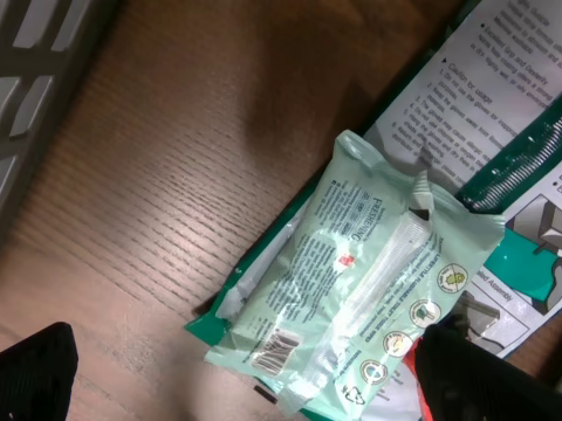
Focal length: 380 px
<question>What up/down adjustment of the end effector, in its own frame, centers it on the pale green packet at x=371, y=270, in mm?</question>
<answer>23 mm down</answer>
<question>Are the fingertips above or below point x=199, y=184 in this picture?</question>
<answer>below</answer>
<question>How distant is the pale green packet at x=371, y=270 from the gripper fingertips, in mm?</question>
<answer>89 mm</answer>
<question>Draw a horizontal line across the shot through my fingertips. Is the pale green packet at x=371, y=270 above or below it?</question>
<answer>above</answer>
